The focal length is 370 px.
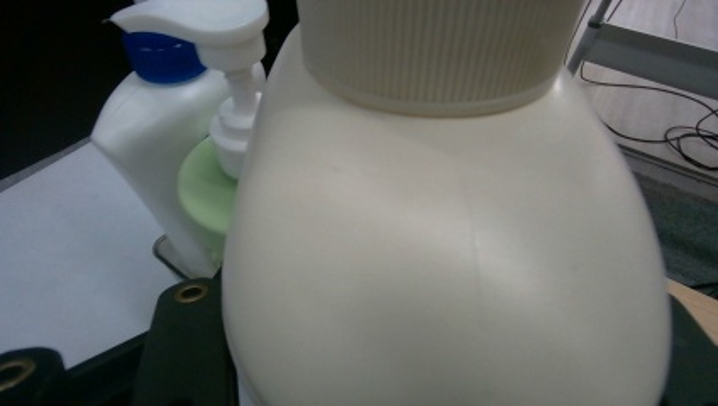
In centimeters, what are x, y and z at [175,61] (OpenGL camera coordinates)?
(-8.6, 6.7, -17.3)

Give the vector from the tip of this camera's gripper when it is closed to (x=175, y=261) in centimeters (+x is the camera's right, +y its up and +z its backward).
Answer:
(-14.3, -3.4, -15.6)

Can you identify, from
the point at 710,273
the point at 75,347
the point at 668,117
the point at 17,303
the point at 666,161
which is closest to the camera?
the point at 75,347

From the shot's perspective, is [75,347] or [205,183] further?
[75,347]

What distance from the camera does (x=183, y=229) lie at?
22.1 cm

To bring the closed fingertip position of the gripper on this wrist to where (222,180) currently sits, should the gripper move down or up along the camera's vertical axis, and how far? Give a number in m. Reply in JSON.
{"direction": "up", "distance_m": 0.019}

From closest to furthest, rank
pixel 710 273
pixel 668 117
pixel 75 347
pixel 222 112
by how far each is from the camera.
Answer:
pixel 222 112, pixel 75 347, pixel 710 273, pixel 668 117

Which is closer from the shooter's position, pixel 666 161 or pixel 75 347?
pixel 75 347

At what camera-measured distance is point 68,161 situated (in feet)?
1.42

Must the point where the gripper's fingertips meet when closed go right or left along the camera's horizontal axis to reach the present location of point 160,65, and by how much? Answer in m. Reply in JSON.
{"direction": "left", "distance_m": 0.102}

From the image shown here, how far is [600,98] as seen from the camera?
1633mm

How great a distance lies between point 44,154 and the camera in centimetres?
54.2

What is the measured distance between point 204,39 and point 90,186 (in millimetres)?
386

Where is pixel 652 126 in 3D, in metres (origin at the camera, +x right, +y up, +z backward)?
(1.231, 0.324, -1.519)

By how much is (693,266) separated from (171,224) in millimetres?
1452

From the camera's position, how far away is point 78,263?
1.138 feet

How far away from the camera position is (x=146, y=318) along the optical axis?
315mm

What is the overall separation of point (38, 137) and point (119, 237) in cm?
30.1

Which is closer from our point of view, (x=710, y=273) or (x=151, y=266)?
(x=151, y=266)

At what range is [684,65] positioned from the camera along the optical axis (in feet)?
4.13

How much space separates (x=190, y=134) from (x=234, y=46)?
81 mm

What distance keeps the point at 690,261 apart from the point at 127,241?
1.46m

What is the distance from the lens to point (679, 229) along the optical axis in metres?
1.19

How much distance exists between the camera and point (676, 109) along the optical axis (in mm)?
1600

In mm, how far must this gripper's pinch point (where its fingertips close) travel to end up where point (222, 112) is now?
84

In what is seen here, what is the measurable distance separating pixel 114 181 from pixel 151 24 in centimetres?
36.4

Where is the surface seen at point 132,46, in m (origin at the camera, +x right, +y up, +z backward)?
(-0.104, 0.073, -0.169)
